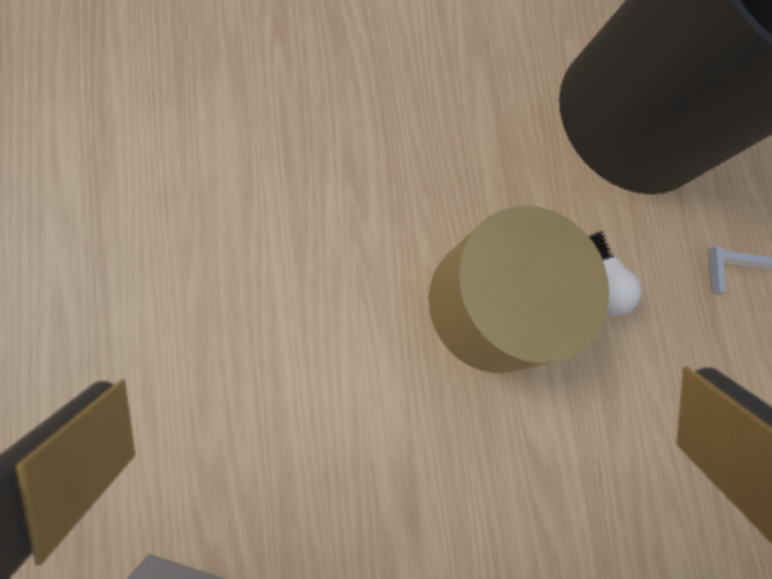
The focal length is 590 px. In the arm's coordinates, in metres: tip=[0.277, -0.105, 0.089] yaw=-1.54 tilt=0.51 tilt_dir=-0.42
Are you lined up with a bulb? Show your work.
Bulb: at (618, 278)
Spot straight below the gripper: (334, 421)
Error right in the image ≈ 0.112 m
Error up in the image ≈ 0.053 m
Image right, in the arm's axes = (cos(yaw), sin(yaw)) = (cos(-1.54), sin(-1.54)) = (0.031, -1.000)
Image up, in the arm's axes = (-sin(yaw), cos(yaw)) = (1.000, 0.031)
Move = error right × image right + error up × image up = 0.112 × (0.031, -1.000) + 0.053 × (1.000, 0.031) = (0.056, -0.110) m
Goal = tip + move = (0.277, -0.105) + (0.056, -0.110) = (0.333, -0.215) m
Length of the move = √(0.056² + (-0.110)²) = 0.123 m
Lined up (within 0.02 m)? 0.123 ≥ 0.02, so no
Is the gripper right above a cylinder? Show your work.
Cylinder: at (519, 291)
Spot straight below the gripper: (334, 421)
Error right in the image ≈ 0.059 m
Error up in the image ≈ 0.041 m
Image right, in the arm's axes = (cos(yaw), sin(yaw)) = (cos(-1.54), sin(-1.54)) = (0.031, -1.000)
Image up, in the arm's axes = (-sin(yaw), cos(yaw)) = (1.000, 0.031)
Move = error right × image right + error up × image up = 0.059 × (0.031, -1.000) + 0.041 × (1.000, 0.031) = (0.043, -0.058) m
Goal = tip + move = (0.277, -0.105) + (0.043, -0.058) = (0.320, -0.163) m
Length of the move = √(0.043² + (-0.058)²) = 0.072 m
Lined up (within 0.02 m)? 0.072 ≥ 0.02, so no
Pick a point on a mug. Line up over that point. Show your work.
Mug: at (670, 91)
Spot straight below the gripper: (334, 421)
Error right in the image ≈ 0.113 m
Error up in the image ≈ 0.112 m
Image right, in the arm's axes = (cos(yaw), sin(yaw)) = (cos(-1.54), sin(-1.54)) = (0.031, -1.000)
Image up, in the arm's axes = (-sin(yaw), cos(yaw)) = (1.000, 0.031)
Move = error right × image right + error up × image up = 0.113 × (0.031, -1.000) + 0.112 × (1.000, 0.031) = (0.116, -0.110) m
Goal = tip + move = (0.277, -0.105) + (0.116, -0.110) = (0.393, -0.215) m
Length of the move = √(0.116² + (-0.110)²) = 0.160 m
Lined up before the move (within 0.02 m)? 0.160 ≥ 0.02, so no
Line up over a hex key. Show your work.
Hex key: at (730, 258)
Spot straight below the gripper: (334, 421)
Error right in the image ≈ 0.178 m
Error up in the image ≈ 0.068 m
Image right, in the arm's axes = (cos(yaw), sin(yaw)) = (cos(-1.54), sin(-1.54)) = (0.031, -1.000)
Image up, in the arm's axes = (-sin(yaw), cos(yaw)) = (1.000, 0.031)
Move = error right × image right + error up × image up = 0.178 × (0.031, -1.000) + 0.068 × (1.000, 0.031) = (0.074, -0.176) m
Goal = tip + move = (0.277, -0.105) + (0.074, -0.176) = (0.351, -0.281) m
Length of the move = √(0.074² + (-0.176)²) = 0.191 m
Lined up before the move (within 0.02 m)? 0.191 ≥ 0.02, so no
